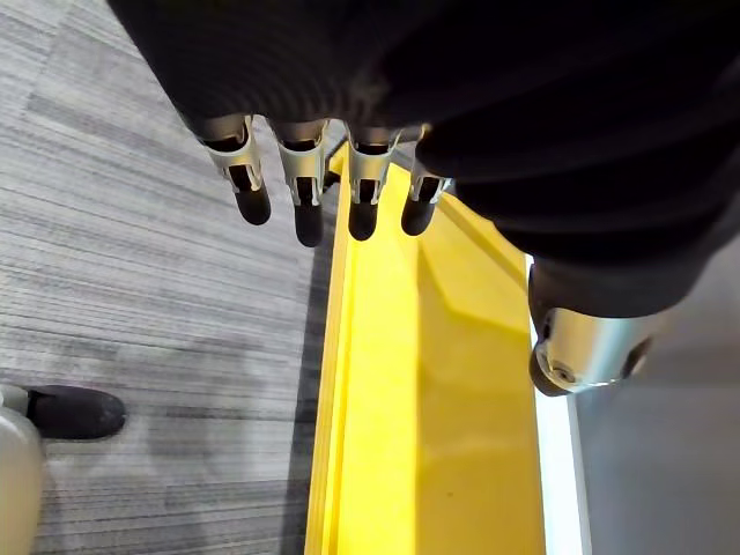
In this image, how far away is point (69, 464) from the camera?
17.89 inches

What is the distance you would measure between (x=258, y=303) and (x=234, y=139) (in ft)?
1.83

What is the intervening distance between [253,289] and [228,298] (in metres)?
0.05

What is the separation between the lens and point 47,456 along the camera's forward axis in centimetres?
44.5

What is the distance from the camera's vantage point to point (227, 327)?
59.6 cm

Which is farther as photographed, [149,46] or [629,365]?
[629,365]

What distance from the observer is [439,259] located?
58.1 cm

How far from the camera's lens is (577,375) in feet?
0.59

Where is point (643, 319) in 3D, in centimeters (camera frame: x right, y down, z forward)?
(9.8, 1.1, 12.8)

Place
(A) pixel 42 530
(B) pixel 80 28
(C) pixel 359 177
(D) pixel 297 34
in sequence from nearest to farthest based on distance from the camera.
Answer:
(D) pixel 297 34 → (C) pixel 359 177 → (A) pixel 42 530 → (B) pixel 80 28

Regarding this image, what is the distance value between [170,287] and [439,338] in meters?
0.44

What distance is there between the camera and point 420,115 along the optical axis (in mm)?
67

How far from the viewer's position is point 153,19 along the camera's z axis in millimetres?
56

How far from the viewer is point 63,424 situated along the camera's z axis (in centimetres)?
45.4

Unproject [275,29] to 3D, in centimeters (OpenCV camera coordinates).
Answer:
(-1.6, -4.0, 5.3)

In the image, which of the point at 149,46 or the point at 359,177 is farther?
the point at 359,177

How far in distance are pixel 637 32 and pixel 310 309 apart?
65.7 centimetres

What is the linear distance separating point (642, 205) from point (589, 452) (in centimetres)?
70.0

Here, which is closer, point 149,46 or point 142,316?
point 149,46

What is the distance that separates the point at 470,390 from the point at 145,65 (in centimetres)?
80.4

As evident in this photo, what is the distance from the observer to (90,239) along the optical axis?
53.1 cm

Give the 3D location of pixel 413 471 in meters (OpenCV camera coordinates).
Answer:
(0.047, 0.238, 0.461)

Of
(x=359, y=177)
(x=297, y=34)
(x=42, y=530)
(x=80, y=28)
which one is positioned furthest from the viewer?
(x=80, y=28)
